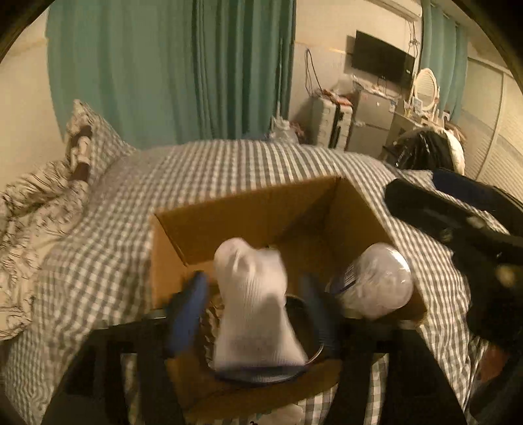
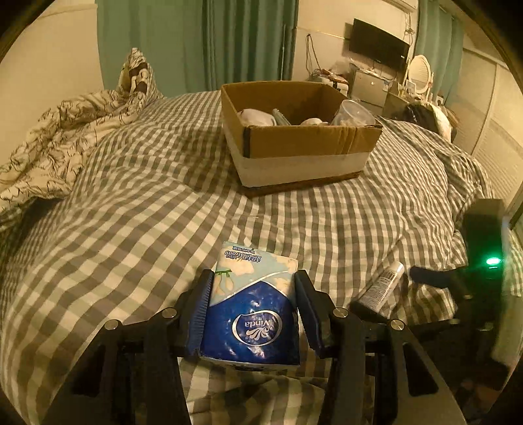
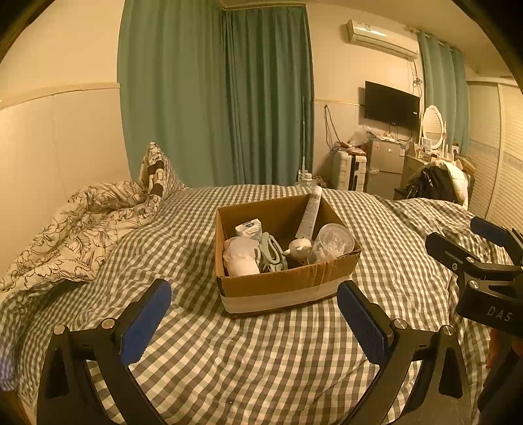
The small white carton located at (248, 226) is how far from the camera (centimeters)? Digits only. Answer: 38.9
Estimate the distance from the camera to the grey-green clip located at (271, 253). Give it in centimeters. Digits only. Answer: 36.1
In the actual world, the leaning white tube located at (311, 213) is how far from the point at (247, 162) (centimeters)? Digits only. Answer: 203.5
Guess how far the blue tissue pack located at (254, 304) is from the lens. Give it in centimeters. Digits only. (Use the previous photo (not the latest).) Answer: 9.8
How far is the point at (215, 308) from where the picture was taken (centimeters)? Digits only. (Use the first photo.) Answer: 21.0
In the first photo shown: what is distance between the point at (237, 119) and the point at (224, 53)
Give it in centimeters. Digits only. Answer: 74.1
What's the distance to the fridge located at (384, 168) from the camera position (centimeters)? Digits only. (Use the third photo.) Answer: 158.8
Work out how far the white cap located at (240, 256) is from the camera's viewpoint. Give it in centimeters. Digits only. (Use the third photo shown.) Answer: 32.0
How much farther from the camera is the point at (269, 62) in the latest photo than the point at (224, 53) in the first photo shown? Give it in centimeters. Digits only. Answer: 31.3
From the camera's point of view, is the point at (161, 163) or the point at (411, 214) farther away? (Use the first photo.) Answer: point at (161, 163)
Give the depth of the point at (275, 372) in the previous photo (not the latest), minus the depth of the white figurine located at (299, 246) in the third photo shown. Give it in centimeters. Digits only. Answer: -23.6
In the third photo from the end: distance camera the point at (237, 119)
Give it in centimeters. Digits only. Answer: 188.5
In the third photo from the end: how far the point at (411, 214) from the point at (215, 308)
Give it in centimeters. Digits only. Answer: 20.7
